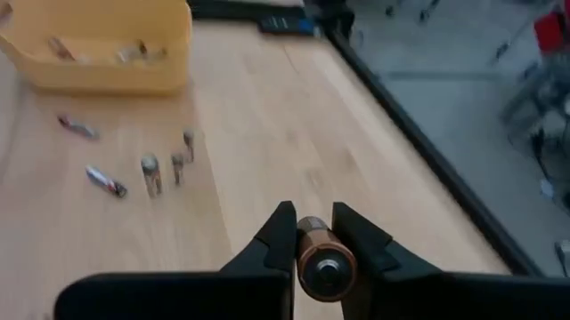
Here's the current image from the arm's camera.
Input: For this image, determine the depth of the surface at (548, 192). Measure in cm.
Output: Close to 183.7 centimetres.
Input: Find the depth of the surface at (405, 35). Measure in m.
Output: That's 3.001 metres.
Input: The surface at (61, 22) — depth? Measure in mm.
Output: The surface at (61, 22) sits about 377 millimetres away.
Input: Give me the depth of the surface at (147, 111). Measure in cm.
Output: I'd say 35.7 centimetres.
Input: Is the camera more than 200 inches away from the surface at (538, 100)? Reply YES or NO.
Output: NO
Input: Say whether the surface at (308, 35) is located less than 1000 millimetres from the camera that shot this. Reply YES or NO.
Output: YES
